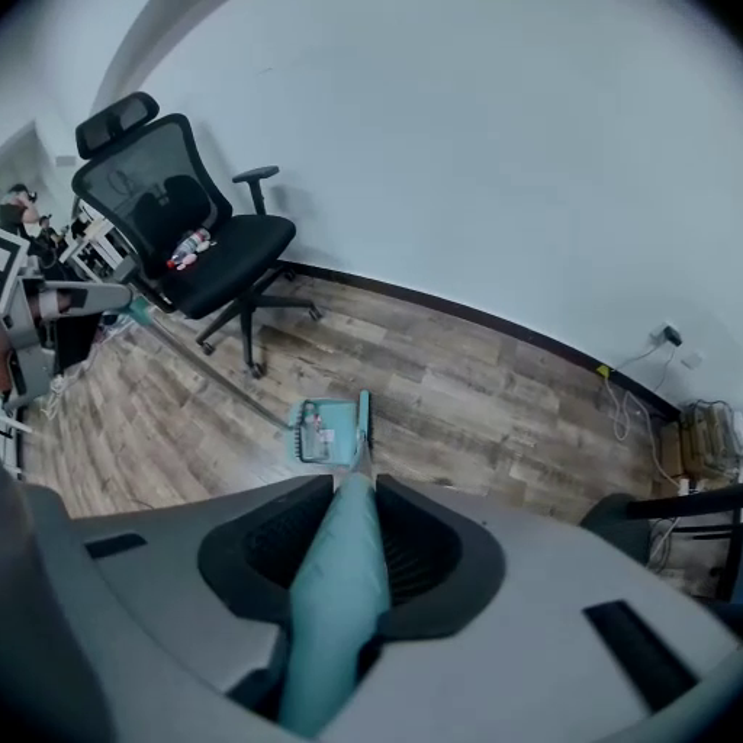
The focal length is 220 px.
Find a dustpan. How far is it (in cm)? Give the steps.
Location: (327, 449)
Edge pixels: (327, 398), (338, 468)
Size in the image = √((338 − 327)² + (468 − 398)²) = 71 px
True size ≈ 26.3 cm
Distance = focal length × true size / size in the image = 220 × 26.3 / 71 = 81.5 cm
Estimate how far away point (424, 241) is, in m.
0.733
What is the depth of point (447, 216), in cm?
61.1
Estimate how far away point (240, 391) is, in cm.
43.9
